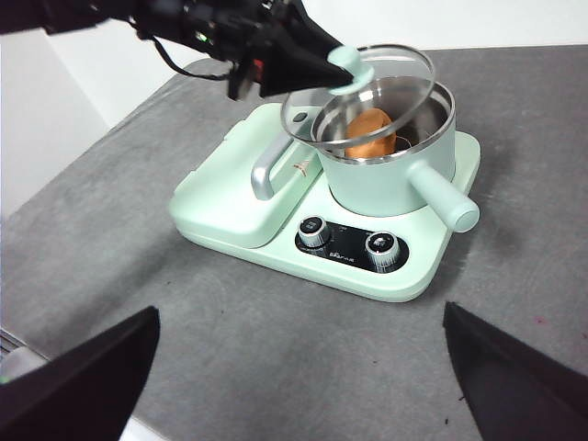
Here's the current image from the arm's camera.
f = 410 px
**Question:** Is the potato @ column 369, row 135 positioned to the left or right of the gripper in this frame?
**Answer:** right

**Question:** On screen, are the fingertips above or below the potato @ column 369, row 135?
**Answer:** below

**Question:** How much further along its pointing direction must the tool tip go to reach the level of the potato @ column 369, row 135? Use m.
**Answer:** 0.325 metres

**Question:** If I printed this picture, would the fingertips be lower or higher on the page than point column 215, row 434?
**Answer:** higher

